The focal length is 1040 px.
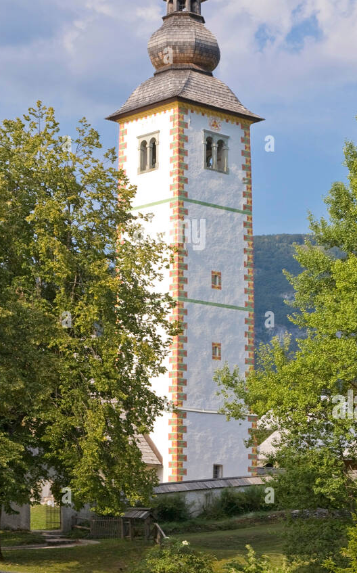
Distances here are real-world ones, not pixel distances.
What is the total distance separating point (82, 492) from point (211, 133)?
21709 millimetres

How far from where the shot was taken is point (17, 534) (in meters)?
33.1

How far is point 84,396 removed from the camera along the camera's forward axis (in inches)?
1033

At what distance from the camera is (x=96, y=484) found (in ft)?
83.8

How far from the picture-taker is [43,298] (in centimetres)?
2787

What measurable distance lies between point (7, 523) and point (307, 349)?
14.3m

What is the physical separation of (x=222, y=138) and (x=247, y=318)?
7.74 m

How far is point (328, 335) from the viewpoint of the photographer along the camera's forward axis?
2455 centimetres

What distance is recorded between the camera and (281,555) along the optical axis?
26.5 metres

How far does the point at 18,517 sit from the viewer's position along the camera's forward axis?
34.2 m

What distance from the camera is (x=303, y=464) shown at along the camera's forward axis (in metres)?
24.3

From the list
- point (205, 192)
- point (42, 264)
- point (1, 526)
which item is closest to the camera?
point (42, 264)

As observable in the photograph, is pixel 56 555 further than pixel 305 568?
Yes

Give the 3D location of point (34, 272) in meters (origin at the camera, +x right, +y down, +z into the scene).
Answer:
(-3.78, -0.36, 27.29)

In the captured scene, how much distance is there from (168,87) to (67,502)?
2120 cm

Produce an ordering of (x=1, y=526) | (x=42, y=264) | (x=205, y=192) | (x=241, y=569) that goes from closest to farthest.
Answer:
(x=241, y=569), (x=42, y=264), (x=1, y=526), (x=205, y=192)

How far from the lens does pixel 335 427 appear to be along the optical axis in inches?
949

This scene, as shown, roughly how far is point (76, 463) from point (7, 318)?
585 centimetres

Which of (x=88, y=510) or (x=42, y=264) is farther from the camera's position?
(x=88, y=510)

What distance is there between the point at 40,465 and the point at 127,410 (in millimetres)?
2714

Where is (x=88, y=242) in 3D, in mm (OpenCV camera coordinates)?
(-2422, -1180, 27819)

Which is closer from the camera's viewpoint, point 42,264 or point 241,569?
point 241,569

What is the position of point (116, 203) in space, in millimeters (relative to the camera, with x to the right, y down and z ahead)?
(-1815, -2440, 30392)
